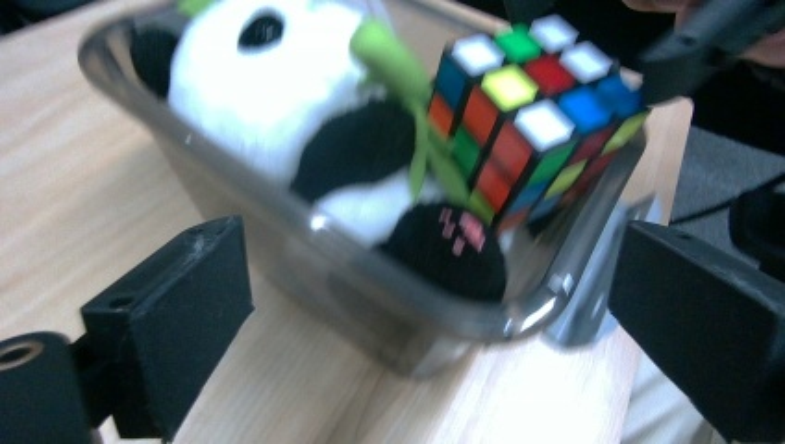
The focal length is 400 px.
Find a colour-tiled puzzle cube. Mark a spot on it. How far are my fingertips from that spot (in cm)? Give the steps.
Where the fingertips would meet: pixel (426, 249), depth ≈ 11.4 cm
Colour-tiled puzzle cube: pixel (535, 108), depth ≈ 14.4 cm
Ahead = object depth − fingertip depth = 14.4 − 11.4 = 3.0 cm
Right of the fingertips ≈ 4.2 cm
Down from the fingertips ≈ -4.9 cm
Straight-line distance = √(ahead² + right² + down²) = √(3.0² + 4.2² + (-4.9)²) = 7.1 cm
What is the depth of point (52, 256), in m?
0.255
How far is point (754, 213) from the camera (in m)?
0.354
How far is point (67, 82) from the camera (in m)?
0.355
